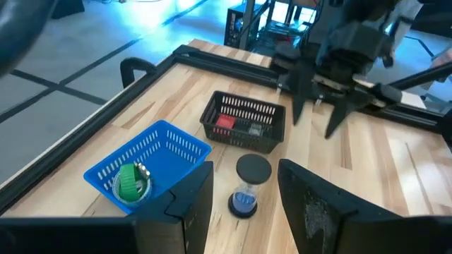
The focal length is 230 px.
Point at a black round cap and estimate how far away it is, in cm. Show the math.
Pixel: (253, 164)
Endpoints: (236, 169), (270, 169)
Span in the image = 270 − 236 = 34 px
True span ≈ 4.4 cm
Distance = focal length × true span / span in the image = 230 × 4.4 / 34 = 29.8 cm
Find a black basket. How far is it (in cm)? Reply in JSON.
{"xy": [255, 113], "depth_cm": 49.9}
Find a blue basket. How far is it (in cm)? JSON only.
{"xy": [165, 148], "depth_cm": 42.2}
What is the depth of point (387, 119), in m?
0.580
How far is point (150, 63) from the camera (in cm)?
56.9
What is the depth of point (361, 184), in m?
0.420
